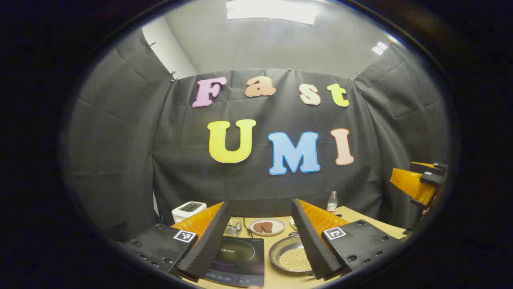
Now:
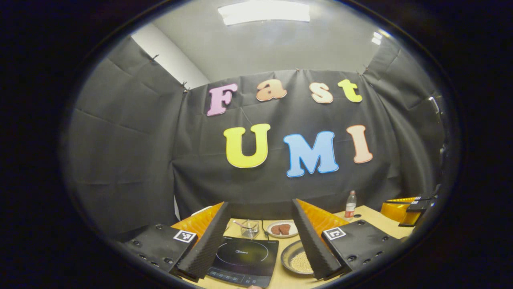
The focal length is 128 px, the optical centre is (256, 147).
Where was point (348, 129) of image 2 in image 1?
[332, 131]
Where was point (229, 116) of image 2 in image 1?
[215, 109]
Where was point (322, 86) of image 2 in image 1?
[311, 88]
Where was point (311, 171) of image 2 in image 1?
[293, 169]
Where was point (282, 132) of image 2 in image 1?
[267, 129]
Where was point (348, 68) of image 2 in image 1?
[339, 74]
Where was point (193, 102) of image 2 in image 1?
[179, 92]
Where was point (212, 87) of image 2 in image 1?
[200, 79]
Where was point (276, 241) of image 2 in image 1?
[261, 239]
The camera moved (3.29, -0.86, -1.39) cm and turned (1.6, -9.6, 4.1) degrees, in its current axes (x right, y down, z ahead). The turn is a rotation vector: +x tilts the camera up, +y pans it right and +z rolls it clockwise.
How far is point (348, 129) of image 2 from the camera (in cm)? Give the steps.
Same point in image 1: (332, 131)
Lens distortion: too large to triangulate
Estimated depth ≈ 81.0 cm
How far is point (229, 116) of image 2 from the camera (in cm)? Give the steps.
Same point in image 1: (215, 109)
Lens distortion: too large to triangulate
Estimated depth ≈ 103.0 cm
